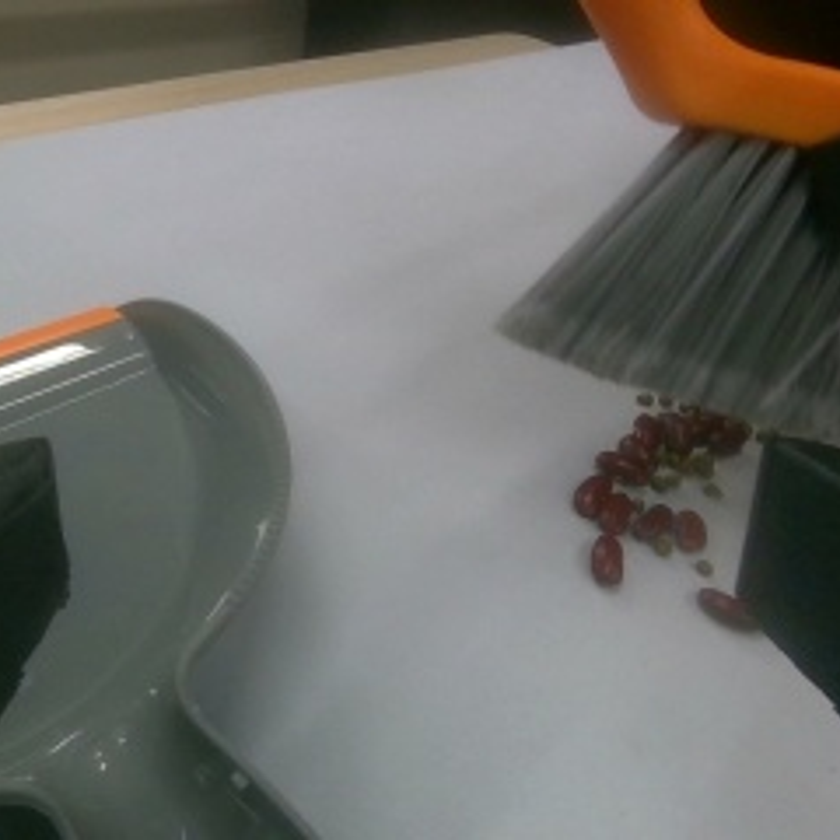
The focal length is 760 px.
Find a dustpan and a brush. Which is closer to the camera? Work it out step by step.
Dustpan: at (127, 383), depth ≈ 23.4 cm
Brush: at (834, 309), depth ≈ 16.9 cm
Compare the depths: 16.9 < 23.4
Closer: brush
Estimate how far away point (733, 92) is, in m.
0.16
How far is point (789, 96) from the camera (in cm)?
15.6
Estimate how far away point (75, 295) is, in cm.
27.1
